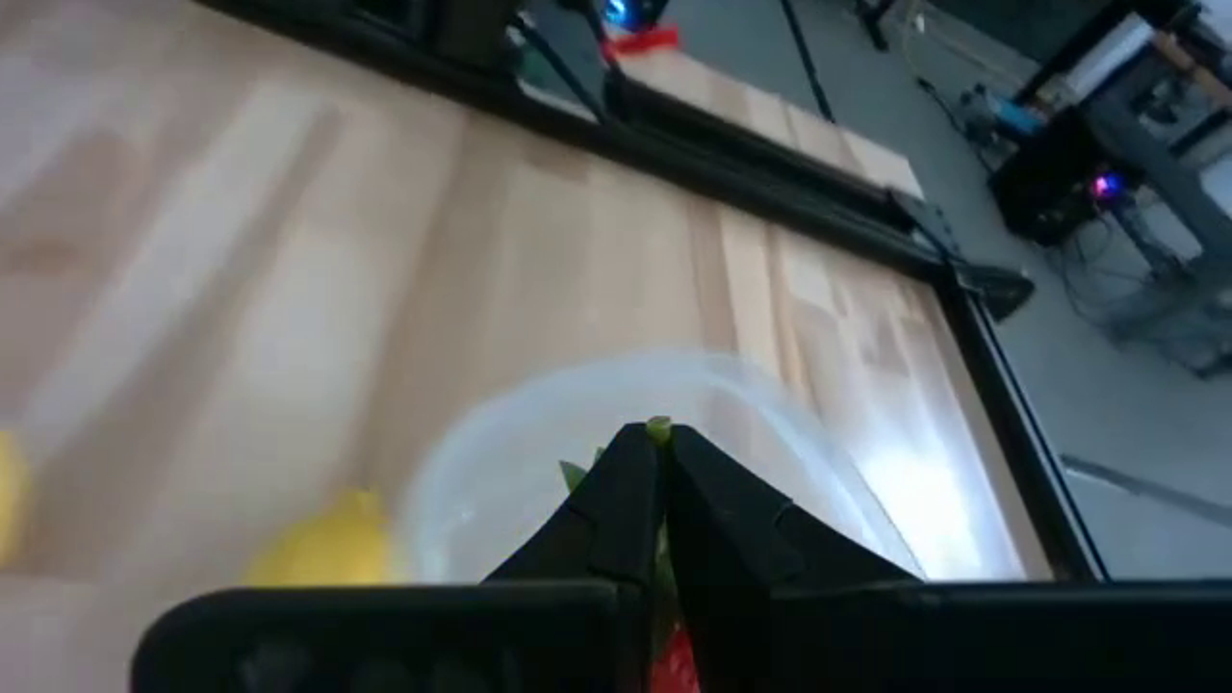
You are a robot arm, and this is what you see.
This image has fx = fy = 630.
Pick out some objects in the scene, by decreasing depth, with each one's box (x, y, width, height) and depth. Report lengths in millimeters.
- clear plastic bowl: [397, 352, 521, 231]; 223 mm
- yellow lemon: [246, 489, 149, 98]; 163 mm

